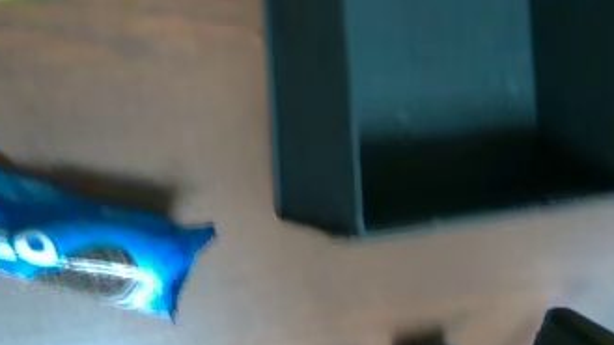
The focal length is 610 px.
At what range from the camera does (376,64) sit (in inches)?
14.34

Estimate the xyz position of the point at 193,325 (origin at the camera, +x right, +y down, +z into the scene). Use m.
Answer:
(-0.061, 0.080, 0.323)

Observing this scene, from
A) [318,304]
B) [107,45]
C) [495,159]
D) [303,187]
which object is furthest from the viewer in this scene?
[495,159]

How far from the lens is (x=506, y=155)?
415mm

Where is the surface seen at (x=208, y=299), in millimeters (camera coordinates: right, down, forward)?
(-53, 67, 326)

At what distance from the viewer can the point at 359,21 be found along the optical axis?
0.357 m

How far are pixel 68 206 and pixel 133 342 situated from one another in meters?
0.084

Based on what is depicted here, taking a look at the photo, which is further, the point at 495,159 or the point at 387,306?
the point at 495,159

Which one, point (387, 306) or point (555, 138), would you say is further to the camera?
point (555, 138)

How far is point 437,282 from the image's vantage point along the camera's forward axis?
0.396m

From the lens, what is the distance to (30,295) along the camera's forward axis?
0.284 m

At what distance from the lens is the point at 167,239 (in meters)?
0.274

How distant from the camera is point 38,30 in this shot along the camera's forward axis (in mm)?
277

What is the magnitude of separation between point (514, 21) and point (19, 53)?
0.311 m

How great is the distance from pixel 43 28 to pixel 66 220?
9.6 cm

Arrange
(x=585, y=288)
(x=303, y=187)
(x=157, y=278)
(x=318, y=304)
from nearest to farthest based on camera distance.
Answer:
1. (x=157, y=278)
2. (x=303, y=187)
3. (x=318, y=304)
4. (x=585, y=288)

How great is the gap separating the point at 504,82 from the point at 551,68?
0.031m

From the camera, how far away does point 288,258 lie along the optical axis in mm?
346

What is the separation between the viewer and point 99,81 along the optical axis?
0.292 meters

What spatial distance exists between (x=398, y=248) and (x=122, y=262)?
0.180 m

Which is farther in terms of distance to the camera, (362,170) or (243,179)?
(362,170)

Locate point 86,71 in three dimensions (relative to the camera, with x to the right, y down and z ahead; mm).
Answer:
(-109, -50, 289)
